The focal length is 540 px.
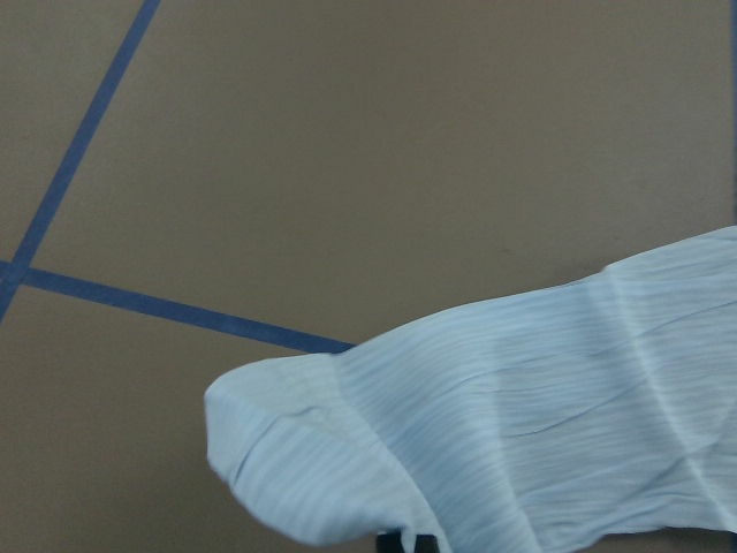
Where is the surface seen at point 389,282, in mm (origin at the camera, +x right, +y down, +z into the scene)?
(11, 2, 293)

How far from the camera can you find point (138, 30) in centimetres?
33.8

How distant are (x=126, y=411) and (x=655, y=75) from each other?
38.1cm

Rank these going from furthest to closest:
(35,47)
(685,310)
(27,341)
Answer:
(35,47), (685,310), (27,341)

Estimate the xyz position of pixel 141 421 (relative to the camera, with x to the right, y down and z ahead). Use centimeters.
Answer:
(-11.0, 6.8, 25.8)

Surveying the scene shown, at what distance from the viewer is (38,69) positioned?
0.322 m

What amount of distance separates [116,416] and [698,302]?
311 millimetres

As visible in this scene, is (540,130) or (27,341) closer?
(27,341)

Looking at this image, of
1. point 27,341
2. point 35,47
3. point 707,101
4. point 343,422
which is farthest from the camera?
point 707,101

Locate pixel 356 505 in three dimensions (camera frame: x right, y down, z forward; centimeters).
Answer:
(-0.4, 7.7, 18.3)

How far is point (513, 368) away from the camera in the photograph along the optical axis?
10.53 inches

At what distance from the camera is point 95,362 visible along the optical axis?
0.267m

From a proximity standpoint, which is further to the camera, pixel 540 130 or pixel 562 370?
pixel 540 130

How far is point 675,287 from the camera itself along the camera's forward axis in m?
0.299

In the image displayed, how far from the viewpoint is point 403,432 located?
249 mm

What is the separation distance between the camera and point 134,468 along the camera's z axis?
251 millimetres

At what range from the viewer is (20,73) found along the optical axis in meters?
0.321

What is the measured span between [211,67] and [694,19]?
0.336 meters

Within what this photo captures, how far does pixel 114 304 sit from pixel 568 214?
0.844 feet

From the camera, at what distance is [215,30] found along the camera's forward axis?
1.122 ft

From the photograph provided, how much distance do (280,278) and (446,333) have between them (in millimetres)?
93

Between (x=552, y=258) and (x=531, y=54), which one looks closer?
(x=552, y=258)
